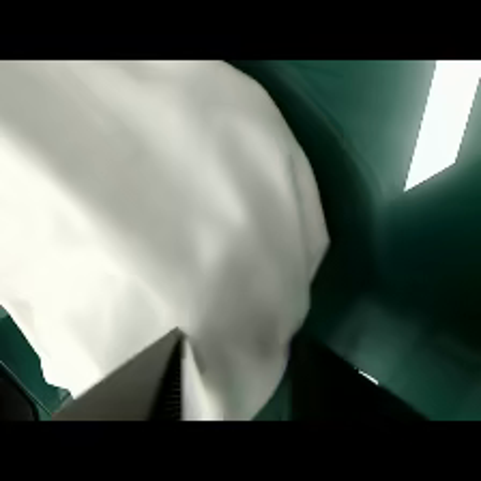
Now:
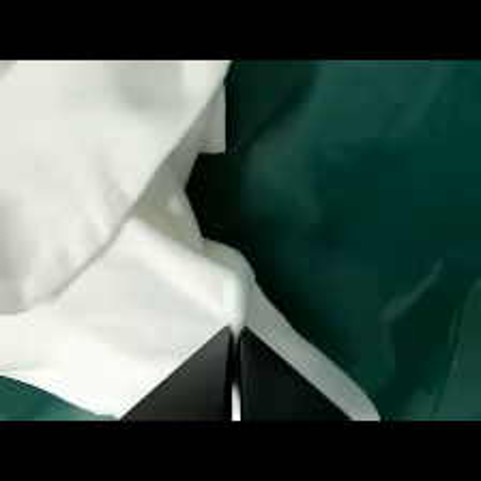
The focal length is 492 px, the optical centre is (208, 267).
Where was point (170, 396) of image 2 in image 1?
on the gripper
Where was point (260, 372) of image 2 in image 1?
on the gripper
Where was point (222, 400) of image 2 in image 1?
on the gripper
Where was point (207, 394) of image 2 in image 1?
on the gripper
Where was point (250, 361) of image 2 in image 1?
on the gripper
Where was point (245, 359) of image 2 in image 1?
on the gripper
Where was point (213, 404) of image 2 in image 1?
on the gripper
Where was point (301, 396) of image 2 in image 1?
on the gripper
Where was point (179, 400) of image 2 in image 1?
on the gripper
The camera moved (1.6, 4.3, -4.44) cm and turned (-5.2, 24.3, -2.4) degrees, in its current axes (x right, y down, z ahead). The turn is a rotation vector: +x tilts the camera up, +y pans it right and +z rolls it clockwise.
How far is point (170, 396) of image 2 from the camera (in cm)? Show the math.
Same point in image 1: it moves with the camera, so can't triangulate
Depth by eye ≈ 11.4 cm
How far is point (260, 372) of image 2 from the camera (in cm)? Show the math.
Same point in image 1: it moves with the camera, so can't triangulate
Depth by eye ≈ 12.9 cm
